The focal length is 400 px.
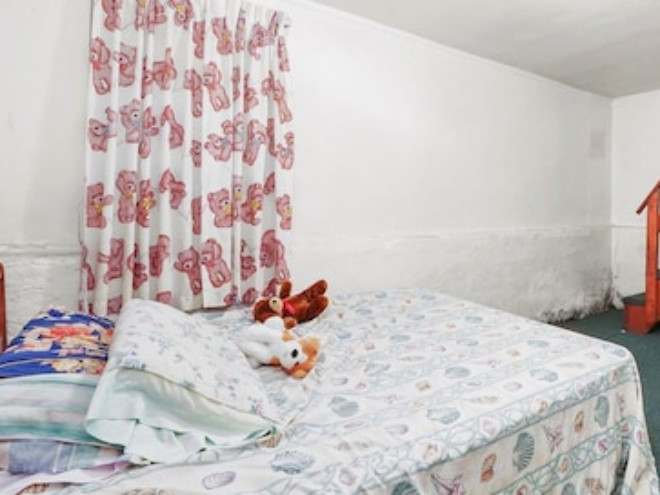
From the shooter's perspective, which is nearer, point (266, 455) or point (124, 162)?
point (266, 455)

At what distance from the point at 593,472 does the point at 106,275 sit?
2.15 meters

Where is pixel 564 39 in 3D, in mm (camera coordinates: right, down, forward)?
(1739, -1549, 2535)

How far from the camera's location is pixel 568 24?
90.9 inches

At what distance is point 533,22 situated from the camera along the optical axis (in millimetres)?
2348

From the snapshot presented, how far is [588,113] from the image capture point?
3.63 m

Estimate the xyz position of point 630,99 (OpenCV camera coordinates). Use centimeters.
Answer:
(325, -160, 359)

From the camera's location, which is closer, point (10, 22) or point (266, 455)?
point (266, 455)

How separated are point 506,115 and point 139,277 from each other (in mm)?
2945

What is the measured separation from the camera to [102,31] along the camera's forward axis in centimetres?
208

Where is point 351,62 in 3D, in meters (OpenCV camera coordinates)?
(0.18, -1.26, 2.68)

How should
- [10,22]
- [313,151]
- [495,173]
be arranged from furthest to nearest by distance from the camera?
[495,173] → [313,151] → [10,22]

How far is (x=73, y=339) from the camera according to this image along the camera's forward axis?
1510 millimetres

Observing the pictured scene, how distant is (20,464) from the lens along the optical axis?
40.8 inches

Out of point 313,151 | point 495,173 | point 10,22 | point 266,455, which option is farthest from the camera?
point 495,173

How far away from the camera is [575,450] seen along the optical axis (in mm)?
1252

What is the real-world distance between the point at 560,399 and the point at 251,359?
1.12m

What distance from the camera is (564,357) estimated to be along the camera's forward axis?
1400mm

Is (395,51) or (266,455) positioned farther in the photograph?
(395,51)

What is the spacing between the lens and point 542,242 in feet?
11.4

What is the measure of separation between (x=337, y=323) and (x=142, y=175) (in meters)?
1.17

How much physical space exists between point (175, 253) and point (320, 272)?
2.75ft

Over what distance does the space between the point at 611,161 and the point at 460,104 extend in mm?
2199
